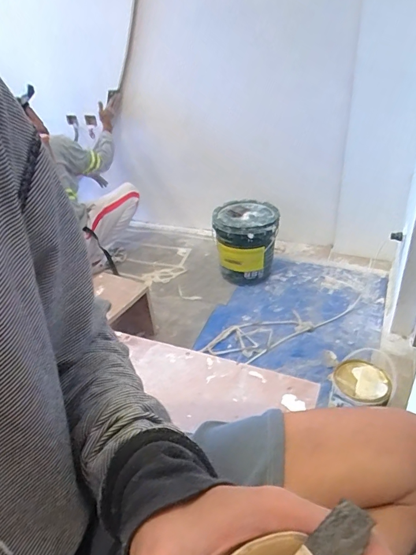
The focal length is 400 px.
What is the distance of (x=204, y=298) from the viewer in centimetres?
177.2

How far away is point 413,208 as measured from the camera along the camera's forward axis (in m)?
1.444

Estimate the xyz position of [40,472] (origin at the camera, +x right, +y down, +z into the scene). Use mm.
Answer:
(-112, 130, 270)

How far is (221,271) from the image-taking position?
6.250 ft

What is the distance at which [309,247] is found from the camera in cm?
210.1

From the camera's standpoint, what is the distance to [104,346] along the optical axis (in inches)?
14.51

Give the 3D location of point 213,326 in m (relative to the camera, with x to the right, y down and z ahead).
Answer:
(0.023, 0.202, 1.673)

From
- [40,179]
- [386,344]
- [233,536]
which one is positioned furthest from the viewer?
[386,344]

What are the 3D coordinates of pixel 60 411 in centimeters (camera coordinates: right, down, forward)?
(-10.3, 9.3, 28.2)

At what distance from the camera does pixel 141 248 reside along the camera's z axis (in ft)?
6.892

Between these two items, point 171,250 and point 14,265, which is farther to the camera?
point 171,250

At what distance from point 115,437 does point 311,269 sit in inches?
68.50

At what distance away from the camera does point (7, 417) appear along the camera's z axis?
250mm

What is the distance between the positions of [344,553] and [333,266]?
1.850 meters

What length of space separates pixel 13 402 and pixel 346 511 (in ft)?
0.645

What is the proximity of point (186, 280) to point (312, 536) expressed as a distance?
5.701 feet

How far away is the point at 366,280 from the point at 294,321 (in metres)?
0.453

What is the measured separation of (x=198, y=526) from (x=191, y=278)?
1727mm

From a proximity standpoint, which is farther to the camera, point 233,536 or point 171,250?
point 171,250

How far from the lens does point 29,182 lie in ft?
0.873

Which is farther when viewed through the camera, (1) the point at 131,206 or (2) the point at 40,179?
(1) the point at 131,206

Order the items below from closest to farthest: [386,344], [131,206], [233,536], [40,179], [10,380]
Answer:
[233,536] < [10,380] < [40,179] < [386,344] < [131,206]

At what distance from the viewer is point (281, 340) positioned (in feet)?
5.145
